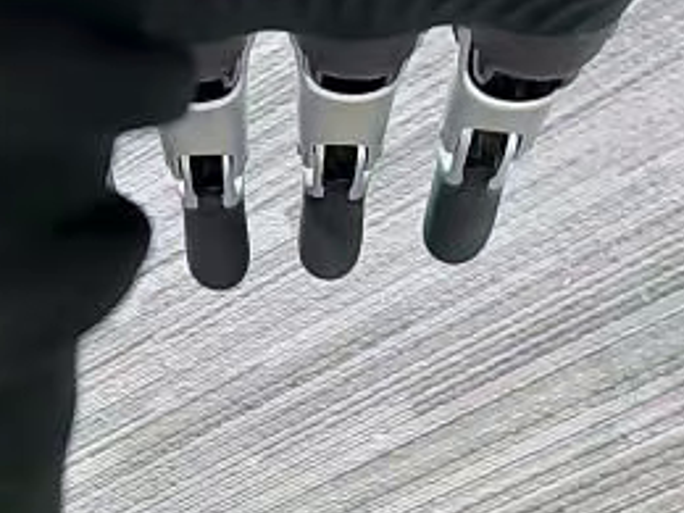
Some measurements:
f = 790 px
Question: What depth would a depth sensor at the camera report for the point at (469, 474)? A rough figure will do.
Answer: Close to 56 cm.

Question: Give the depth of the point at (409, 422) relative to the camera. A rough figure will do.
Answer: 58 cm, roughly.

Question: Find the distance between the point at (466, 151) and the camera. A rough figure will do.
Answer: I'd say 15 cm.

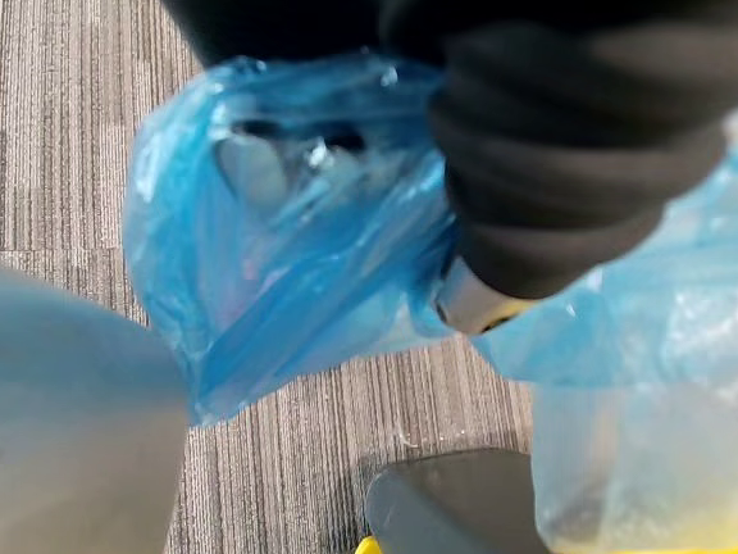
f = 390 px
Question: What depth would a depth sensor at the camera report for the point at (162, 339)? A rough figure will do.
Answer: Close to 13 cm.

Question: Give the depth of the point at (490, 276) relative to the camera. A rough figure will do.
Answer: 8 cm, roughly.

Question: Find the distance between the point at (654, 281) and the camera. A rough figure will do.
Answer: I'd say 12 cm.

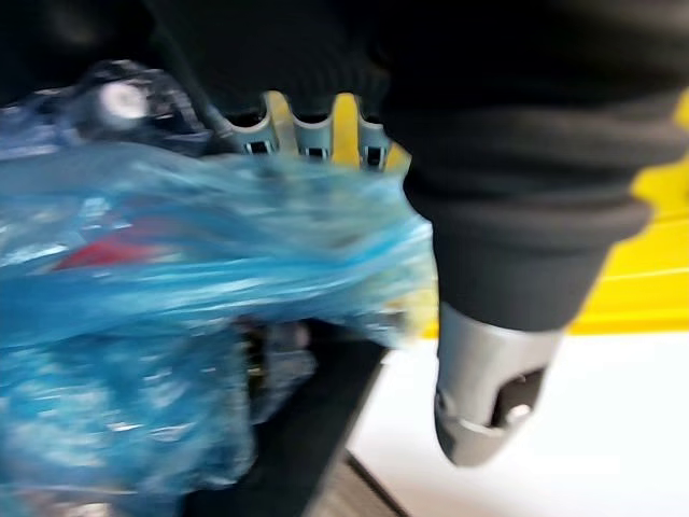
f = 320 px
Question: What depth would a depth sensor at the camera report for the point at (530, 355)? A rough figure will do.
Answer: Close to 9 cm.

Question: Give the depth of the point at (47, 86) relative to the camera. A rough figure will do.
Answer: 18 cm, roughly.

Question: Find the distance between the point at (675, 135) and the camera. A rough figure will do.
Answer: I'd say 5 cm.

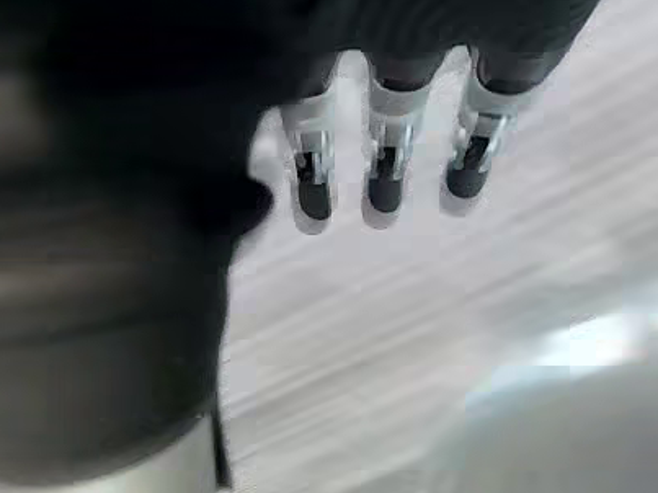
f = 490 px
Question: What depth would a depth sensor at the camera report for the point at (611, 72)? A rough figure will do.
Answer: Close to 55 cm.

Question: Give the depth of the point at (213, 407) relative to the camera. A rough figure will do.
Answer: 7 cm, roughly.

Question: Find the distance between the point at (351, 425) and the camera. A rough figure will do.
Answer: I'd say 54 cm.

